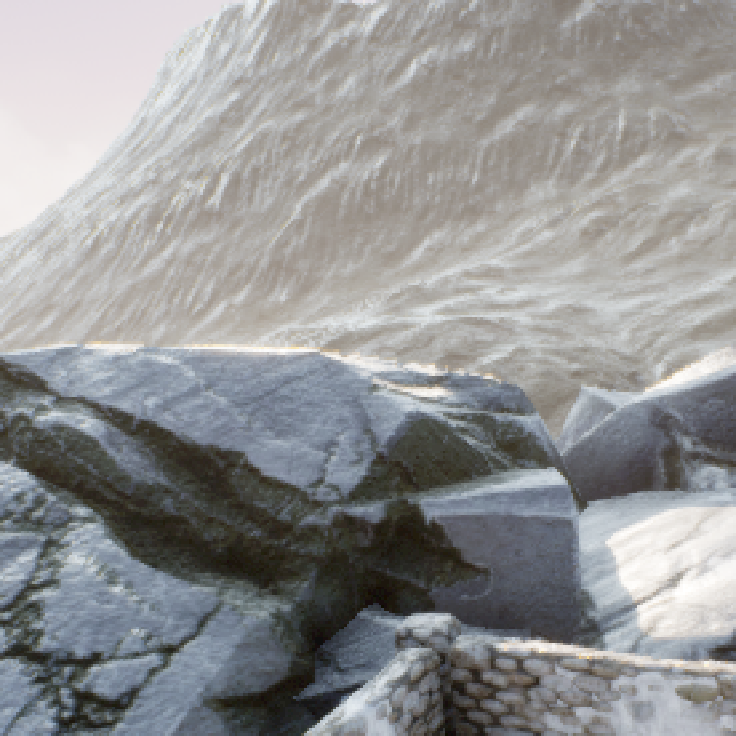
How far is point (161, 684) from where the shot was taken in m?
10.1

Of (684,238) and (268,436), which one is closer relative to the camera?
(268,436)

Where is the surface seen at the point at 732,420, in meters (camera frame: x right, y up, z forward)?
(7.66, -1.16, 17.46)

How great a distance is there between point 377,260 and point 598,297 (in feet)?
99.7

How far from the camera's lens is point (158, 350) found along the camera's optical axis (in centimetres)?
1625

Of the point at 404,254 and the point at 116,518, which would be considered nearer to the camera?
the point at 116,518

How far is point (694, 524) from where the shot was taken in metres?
14.6

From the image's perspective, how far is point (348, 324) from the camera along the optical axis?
51061 millimetres

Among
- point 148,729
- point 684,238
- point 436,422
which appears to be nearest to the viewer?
point 148,729

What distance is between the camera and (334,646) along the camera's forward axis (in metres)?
12.3

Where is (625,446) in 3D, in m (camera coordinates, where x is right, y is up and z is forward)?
(5.75, -1.82, 18.58)

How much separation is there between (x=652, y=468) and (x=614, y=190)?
5481 cm

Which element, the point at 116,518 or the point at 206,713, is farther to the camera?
the point at 116,518

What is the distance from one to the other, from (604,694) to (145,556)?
7191 mm

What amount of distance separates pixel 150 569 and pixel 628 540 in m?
8.35

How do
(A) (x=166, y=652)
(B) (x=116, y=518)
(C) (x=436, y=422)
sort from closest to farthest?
(A) (x=166, y=652) → (B) (x=116, y=518) → (C) (x=436, y=422)

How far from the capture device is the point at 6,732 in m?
9.70

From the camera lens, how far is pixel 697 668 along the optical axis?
354 inches

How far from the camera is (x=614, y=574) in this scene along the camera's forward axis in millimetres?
13761

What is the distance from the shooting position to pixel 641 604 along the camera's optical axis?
491 inches

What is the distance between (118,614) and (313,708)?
9.69ft

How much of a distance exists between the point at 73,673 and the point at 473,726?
5.05 m

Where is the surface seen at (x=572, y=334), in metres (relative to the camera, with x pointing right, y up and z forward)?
(10.13, 1.41, 42.03)
